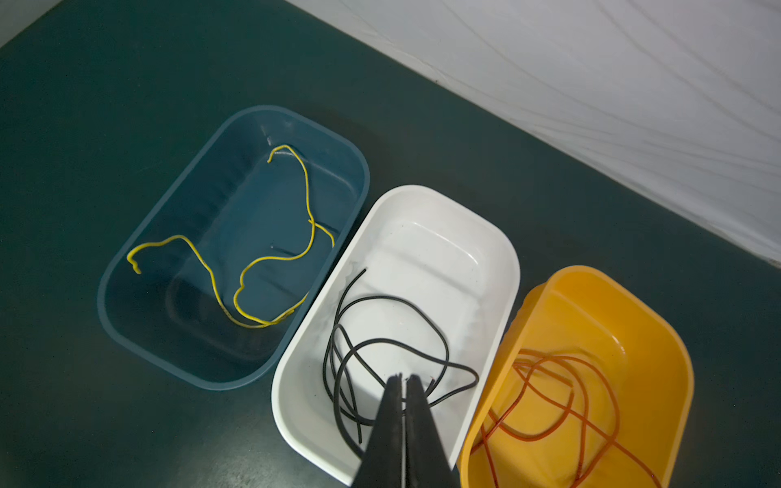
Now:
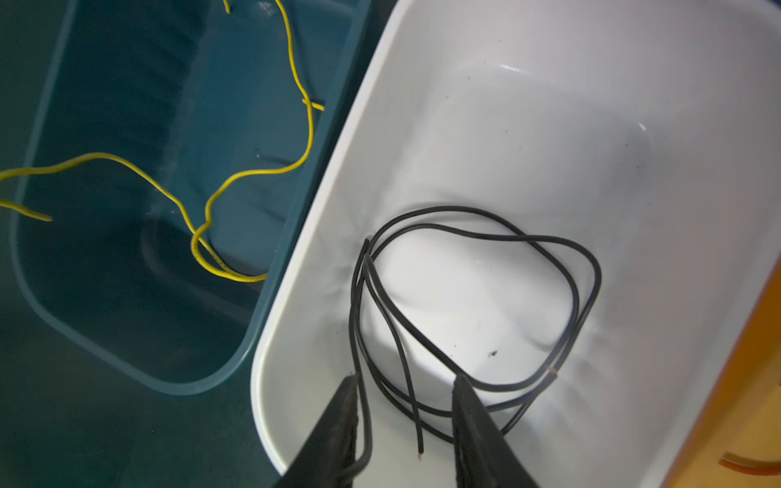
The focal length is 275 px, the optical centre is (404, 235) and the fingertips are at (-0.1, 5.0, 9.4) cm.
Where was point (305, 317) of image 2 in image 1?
[299, 351]
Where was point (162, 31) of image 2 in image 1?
[230, 169]
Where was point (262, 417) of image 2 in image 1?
[279, 410]
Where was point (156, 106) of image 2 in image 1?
[210, 208]
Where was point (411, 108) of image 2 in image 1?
[374, 239]
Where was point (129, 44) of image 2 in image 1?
[213, 176]
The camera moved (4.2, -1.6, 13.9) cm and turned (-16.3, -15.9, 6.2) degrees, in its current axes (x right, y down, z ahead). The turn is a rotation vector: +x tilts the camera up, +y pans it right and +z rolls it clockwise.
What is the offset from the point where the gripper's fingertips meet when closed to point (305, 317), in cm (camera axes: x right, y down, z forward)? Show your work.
Match in image 1: (299, 351)
Lens distortion: small
Corrected for the turn = (299, 351) rotated by (16.3, 15.9, -6.2) degrees = (392, 268)
Disparity in x = 392 - 305 = 87 px
Pixels from centre = 392 - 404 = -12 px
Depth = (focal length · move right - pixels from centre · move ahead) / disparity = (275 · 4.2 - (-12) · 13.9) / 87 = (1155 - (-166.8)) / 87 = 1321.8 / 87 = 15.2 cm
Right of the camera ≈ -5.5 cm
Down from the camera ≈ 4.3 cm
Offset = (right, down, depth) - fingertips = (-5.5, 4.3, 15.2) - (-0.1, 5.0, 9.4) = (-5.4, -0.7, 5.8) cm
Would the fingertips close on that exact spot? no
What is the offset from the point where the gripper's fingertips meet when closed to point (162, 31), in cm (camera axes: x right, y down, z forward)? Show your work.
Match in image 1: (230, 169)
Lens distortion: small
Corrected for the turn = (230, 169) rotated by (16.3, 15.9, -6.2) degrees = (302, 108)
Disparity in x = 302 - 162 = 140 px
Pixels from centre = 302 - 404 = -102 px
Depth = (focal length · move right - pixels from centre · move ahead) / disparity = (275 · 4.2 - (-102) · 13.9) / 140 = (1155 - (-1417.8)) / 140 = 2572.8 / 140 = 18.4 cm
Right of the camera ≈ -16.4 cm
Down from the camera ≈ -12.8 cm
Offset = (right, down, depth) - fingertips = (-16.4, -12.8, 18.4) - (-0.1, 5.0, 9.4) = (-16.3, -17.8, 9.0) cm
Would the fingertips close on that exact spot? no
